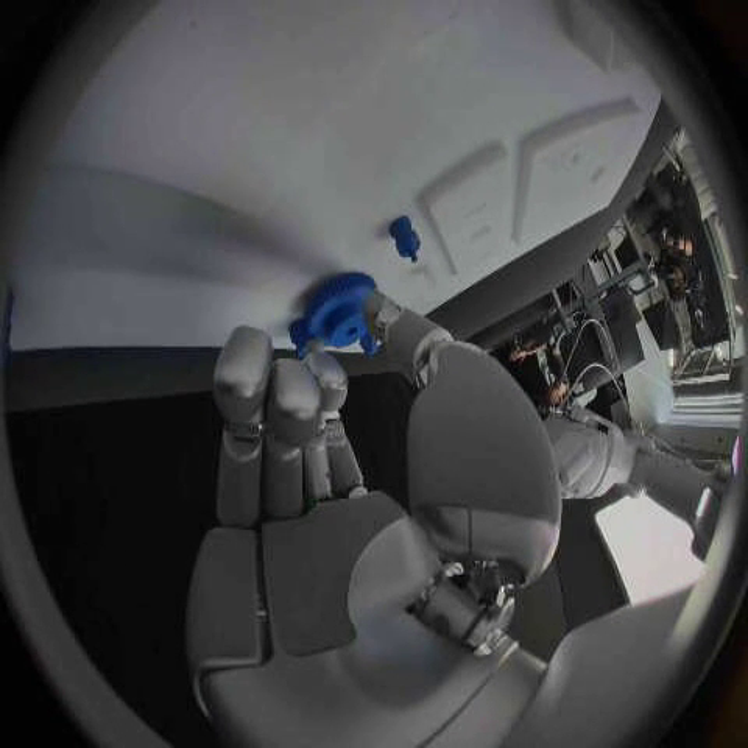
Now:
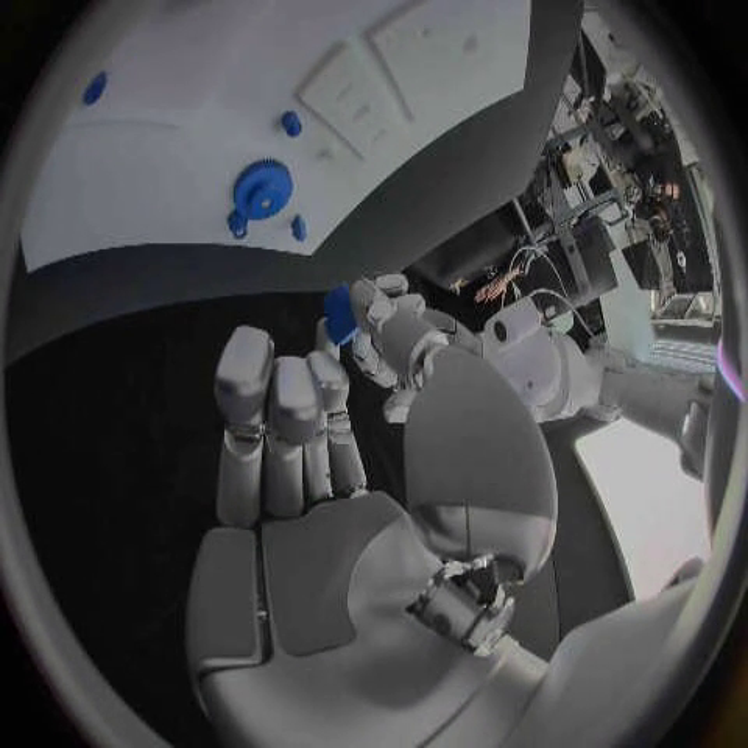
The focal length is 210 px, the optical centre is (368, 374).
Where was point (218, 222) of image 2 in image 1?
[280, 328]
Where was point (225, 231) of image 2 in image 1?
[284, 337]
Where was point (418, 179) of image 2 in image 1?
[489, 285]
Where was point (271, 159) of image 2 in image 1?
[362, 270]
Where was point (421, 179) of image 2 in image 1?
[492, 285]
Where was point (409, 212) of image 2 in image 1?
[468, 311]
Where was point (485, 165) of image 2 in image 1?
[547, 267]
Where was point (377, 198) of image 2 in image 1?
[448, 303]
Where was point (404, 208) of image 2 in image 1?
[466, 307]
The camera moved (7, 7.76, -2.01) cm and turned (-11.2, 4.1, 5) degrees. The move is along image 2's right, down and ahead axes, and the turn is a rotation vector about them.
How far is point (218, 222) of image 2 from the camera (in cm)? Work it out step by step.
Same point in image 1: (280, 328)
Lens distortion: too large to triangulate
Depth ≈ 16.8 cm
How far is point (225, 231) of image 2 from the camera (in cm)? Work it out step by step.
Same point in image 1: (284, 337)
Lens distortion: too large to triangulate
Depth ≈ 18.4 cm
